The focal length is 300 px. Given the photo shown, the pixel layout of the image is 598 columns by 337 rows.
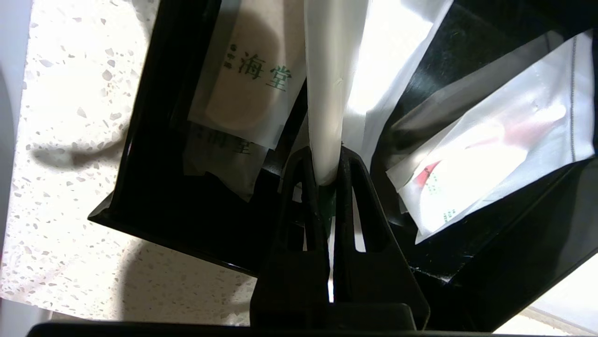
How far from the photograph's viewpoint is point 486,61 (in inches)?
5.35

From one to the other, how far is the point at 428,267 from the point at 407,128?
9.5 centimetres

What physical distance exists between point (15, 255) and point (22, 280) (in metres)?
0.021

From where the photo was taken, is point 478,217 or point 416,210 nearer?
point 416,210

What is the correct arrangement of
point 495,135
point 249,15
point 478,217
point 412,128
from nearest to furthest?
point 249,15 → point 495,135 → point 412,128 → point 478,217

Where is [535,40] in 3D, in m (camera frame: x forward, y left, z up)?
(0.131, -0.102, 0.057)

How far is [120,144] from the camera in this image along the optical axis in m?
0.158

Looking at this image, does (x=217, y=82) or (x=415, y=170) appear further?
(x=415, y=170)

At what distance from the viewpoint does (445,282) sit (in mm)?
198

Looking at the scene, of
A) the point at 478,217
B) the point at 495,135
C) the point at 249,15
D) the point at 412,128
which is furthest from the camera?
the point at 478,217

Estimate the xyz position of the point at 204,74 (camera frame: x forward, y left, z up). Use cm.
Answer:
(11.7, 3.7, 3.7)

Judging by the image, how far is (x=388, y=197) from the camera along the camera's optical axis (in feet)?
0.566

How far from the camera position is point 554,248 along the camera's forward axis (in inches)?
5.95

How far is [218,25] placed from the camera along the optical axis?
0.359 ft

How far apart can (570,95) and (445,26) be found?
61 mm

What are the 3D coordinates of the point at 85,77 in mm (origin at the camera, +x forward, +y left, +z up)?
(143, 103, 44)

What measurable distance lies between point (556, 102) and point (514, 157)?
0.091ft

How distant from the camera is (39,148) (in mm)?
157

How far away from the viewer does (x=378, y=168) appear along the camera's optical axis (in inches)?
6.48

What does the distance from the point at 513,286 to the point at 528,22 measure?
131mm

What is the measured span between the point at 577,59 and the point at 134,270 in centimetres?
25.7

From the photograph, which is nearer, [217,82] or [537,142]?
[217,82]

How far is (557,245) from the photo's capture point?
0.150 meters
